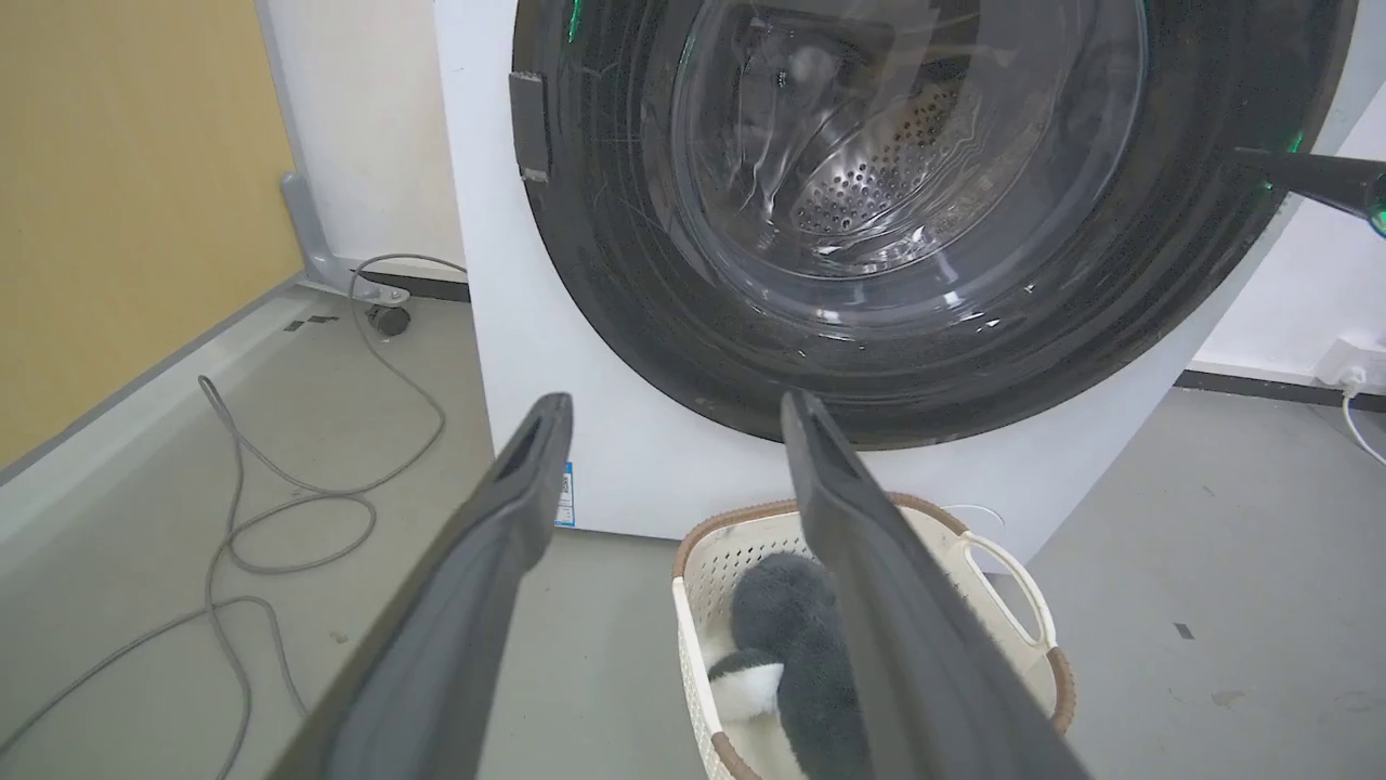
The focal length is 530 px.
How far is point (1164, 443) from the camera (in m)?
0.904
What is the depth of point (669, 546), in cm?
64.1
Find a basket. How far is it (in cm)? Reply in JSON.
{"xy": [743, 534], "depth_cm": 51.5}
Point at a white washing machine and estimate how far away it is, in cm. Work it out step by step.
Location: (892, 204)
Opposite edges: (470, 279), (1245, 279)
Apparent size = 1245 - 470 = 775 px
Physical size ~ 60.8 cm
Depth = focal length * physical size / apparent size = 530 * 60.8 / 775 = 41.6 cm
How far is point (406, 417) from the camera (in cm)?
79.5
